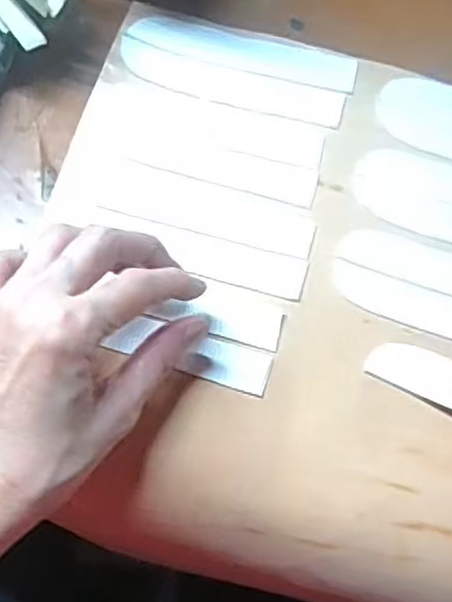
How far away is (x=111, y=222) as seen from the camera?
343 mm

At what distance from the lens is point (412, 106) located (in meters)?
0.37

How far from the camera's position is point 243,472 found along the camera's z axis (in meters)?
0.31

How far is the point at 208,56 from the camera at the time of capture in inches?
14.96

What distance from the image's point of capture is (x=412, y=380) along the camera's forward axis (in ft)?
1.07

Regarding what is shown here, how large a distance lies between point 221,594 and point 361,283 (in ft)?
1.85

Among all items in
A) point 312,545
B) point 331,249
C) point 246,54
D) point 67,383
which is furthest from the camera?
point 246,54

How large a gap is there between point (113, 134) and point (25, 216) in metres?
0.06

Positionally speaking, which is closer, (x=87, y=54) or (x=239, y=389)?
(x=239, y=389)

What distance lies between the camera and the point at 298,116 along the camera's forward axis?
0.37 meters

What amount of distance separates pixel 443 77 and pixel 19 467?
12.23 inches

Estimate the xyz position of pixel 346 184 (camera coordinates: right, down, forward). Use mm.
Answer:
(62, -60, 359)

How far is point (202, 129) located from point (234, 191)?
0.04m

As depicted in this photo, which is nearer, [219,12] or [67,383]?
[67,383]

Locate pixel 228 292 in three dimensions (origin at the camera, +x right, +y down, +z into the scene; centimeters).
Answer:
(0.1, -0.4, 33.5)

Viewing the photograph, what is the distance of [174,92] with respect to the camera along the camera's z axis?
36.9 cm

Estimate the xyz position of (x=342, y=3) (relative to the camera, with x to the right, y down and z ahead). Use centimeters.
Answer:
(6.4, -16.6, 39.5)

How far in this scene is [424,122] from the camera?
0.37 metres

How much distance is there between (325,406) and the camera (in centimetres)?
32.1

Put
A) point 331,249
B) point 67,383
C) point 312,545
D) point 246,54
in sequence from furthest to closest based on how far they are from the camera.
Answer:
point 246,54 → point 331,249 → point 312,545 → point 67,383

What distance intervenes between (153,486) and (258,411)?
6.1 centimetres

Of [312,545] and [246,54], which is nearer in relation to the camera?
[312,545]

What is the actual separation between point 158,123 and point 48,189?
0.07m
